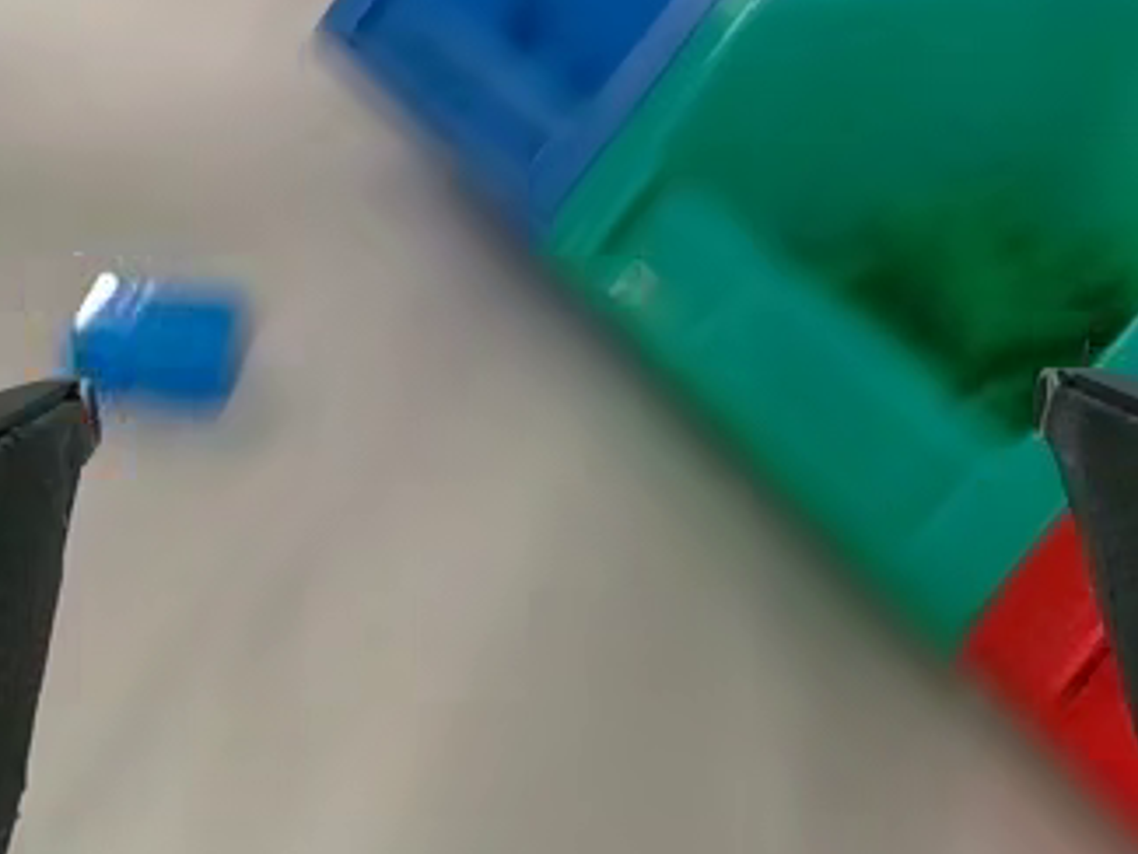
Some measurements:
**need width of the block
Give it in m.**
Around 0.033 m across.

